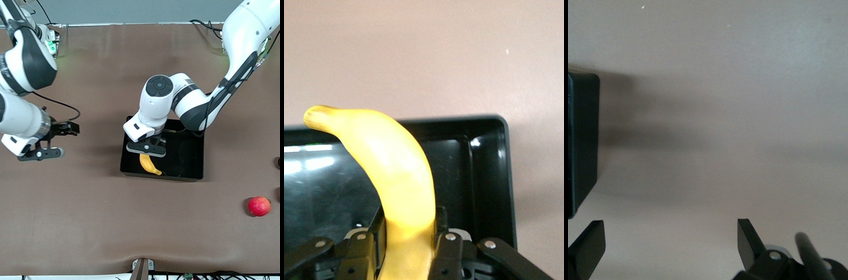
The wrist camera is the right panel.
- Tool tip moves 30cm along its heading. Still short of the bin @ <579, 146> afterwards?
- Nope
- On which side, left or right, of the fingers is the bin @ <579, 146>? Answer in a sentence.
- For alignment with the bin @ <579, 146>, the direction of travel is left.
